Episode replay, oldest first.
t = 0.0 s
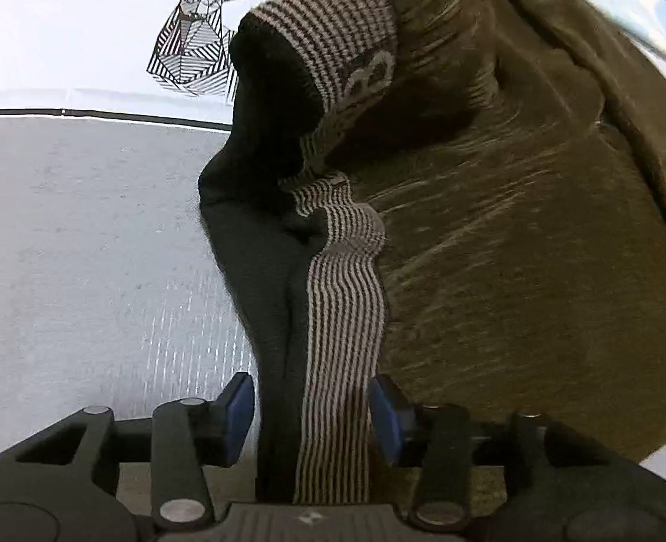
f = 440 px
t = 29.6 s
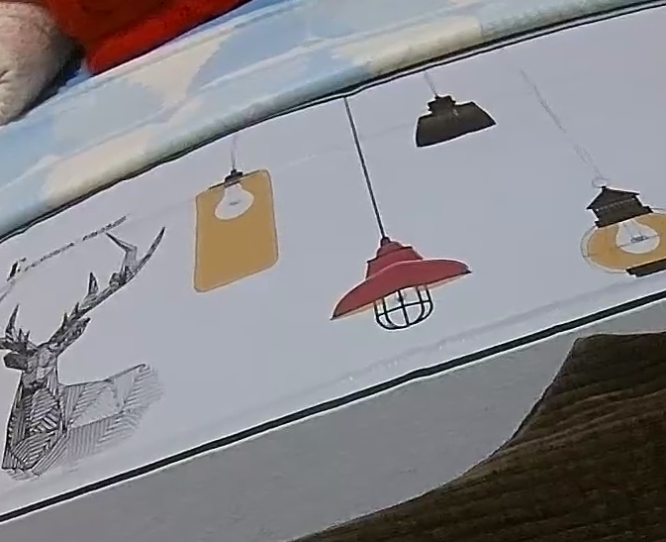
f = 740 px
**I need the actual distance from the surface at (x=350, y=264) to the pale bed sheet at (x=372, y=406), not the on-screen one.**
110 mm

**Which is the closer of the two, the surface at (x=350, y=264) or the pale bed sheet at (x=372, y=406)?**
The pale bed sheet at (x=372, y=406)

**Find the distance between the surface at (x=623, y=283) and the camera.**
363 mm

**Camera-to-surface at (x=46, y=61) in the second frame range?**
845 mm

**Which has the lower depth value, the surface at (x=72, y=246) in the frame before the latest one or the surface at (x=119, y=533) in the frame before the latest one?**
The surface at (x=119, y=533) in the frame before the latest one

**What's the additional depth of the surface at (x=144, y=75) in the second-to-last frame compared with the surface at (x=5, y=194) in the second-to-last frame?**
46 mm

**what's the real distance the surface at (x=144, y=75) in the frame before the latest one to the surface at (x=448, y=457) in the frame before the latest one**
276 mm

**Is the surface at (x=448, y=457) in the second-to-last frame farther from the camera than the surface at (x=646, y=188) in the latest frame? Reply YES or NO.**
NO

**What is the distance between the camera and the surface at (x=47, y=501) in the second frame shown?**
391 mm

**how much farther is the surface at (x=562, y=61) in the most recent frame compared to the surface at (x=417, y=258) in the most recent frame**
115 mm

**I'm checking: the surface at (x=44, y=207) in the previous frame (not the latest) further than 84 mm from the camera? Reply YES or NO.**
YES

